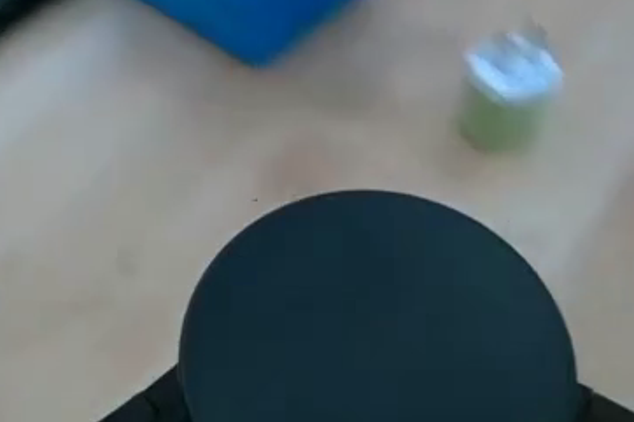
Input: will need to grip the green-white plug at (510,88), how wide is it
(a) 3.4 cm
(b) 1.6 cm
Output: (a) 3.4 cm
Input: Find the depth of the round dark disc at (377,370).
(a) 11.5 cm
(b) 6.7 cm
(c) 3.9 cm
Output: (b) 6.7 cm
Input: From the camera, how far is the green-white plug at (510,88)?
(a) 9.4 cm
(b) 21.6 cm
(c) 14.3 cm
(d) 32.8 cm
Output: (b) 21.6 cm
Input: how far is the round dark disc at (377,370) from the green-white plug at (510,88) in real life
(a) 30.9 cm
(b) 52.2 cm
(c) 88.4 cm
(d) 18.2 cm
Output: (d) 18.2 cm
